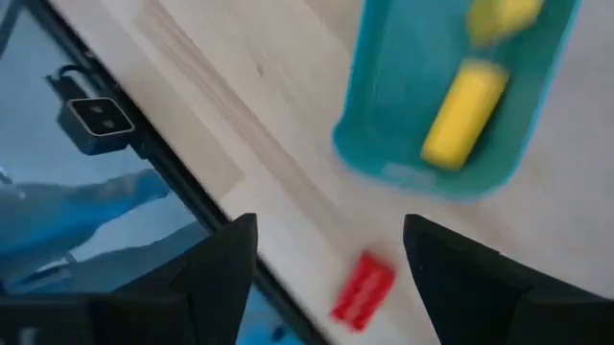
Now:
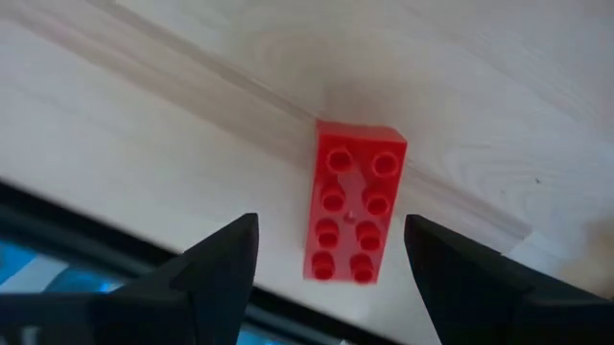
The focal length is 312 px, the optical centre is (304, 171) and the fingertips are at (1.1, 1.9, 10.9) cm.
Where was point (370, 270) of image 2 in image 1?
[363, 322]
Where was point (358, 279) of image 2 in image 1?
[356, 324]
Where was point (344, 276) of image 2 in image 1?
[350, 320]
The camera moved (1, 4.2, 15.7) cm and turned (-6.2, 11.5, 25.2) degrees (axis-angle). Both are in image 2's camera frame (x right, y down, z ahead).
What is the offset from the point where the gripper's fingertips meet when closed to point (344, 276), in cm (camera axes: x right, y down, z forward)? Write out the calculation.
In image 1: (350, 320)
Lens distortion: small, but the shift is too small to rely on once the turn is undone
Depth by eye ≈ 13.0 cm
Right of the camera = (x - centre x) × depth / focal length = (344 - 304) × 13.0 / 312 = 1.7 cm
Down from the camera = (y - centre y) × depth / focal length = (276 - 171) × 13.0 / 312 = 4.4 cm
Offset = (right, down, depth) - fingertips = (1.7, 4.4, 13.0) - (1.1, 1.9, 10.9) = (0.6, 2.5, 2.1) cm
Between the fingers? no
